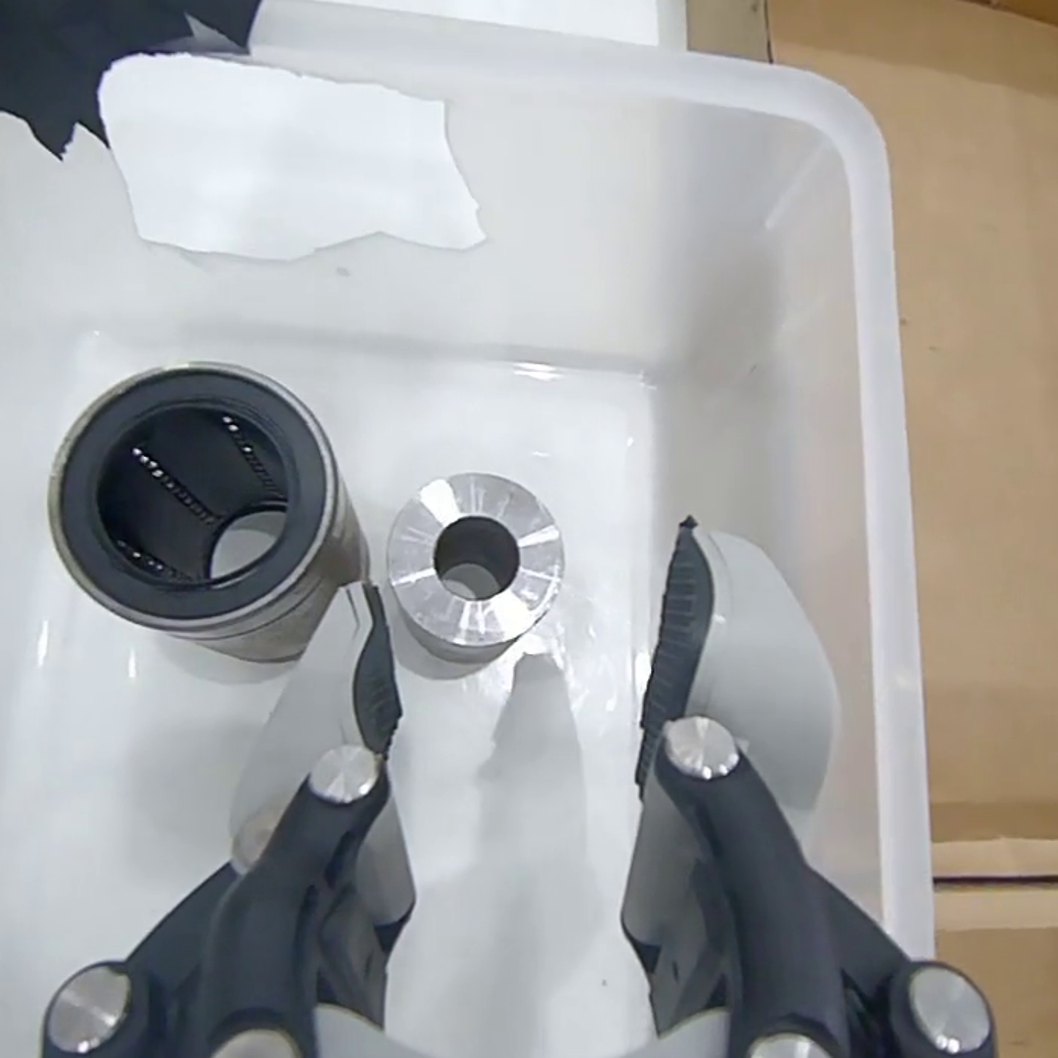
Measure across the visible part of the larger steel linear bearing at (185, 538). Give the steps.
True span ≈ 5.1 cm
Endpoints: (116, 616), (303, 406)
Span in pixels = sqrt((303 - 116)^2 + (616 - 406)^2) = 281 px
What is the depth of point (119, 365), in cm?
20.5
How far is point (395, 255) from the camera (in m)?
0.180
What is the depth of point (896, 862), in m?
0.112
